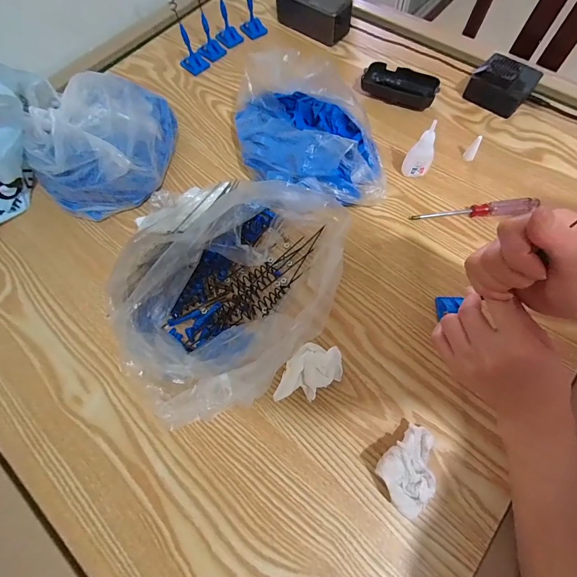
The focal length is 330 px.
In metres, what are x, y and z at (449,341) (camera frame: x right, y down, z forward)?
(0.142, 0.047, 0.288)

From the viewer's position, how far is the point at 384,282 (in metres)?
0.386

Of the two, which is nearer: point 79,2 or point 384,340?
point 384,340

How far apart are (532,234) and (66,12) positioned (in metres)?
1.404

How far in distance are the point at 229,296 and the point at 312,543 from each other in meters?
0.250

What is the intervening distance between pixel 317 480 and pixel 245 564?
3.60 inches

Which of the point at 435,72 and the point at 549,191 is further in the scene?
the point at 435,72

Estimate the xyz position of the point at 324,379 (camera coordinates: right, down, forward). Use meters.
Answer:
(0.036, 0.092, 0.329)

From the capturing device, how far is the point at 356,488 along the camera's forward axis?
30.3 centimetres

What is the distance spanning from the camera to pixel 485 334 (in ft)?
0.856

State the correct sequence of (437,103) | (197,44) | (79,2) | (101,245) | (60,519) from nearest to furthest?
(60,519) → (101,245) → (437,103) → (197,44) → (79,2)

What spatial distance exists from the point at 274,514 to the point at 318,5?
69.8 cm

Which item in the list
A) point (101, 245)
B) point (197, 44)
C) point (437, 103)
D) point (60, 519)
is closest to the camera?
point (60, 519)

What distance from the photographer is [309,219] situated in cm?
41.3

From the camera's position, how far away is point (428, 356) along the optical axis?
35.0cm

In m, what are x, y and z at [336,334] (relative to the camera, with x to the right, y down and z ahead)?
(0.053, 0.051, 0.363)

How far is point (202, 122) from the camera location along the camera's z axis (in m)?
0.505

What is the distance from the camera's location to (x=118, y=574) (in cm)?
28.6

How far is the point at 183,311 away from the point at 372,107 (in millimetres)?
408

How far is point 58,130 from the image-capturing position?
0.364 meters

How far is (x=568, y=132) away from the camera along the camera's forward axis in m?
0.463

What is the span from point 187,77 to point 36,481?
59.1cm

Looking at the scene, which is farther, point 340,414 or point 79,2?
point 79,2
